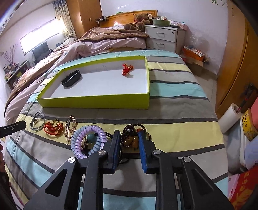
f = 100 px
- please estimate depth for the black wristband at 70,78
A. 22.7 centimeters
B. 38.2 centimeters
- A.
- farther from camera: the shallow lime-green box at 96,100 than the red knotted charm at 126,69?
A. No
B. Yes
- A.
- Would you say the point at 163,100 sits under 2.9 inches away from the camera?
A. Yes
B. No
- B.
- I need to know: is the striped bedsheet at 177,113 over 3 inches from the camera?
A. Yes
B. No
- A.
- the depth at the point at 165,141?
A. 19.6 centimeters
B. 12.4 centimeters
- B.
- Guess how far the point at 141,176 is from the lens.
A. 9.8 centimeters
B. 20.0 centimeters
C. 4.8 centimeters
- A.
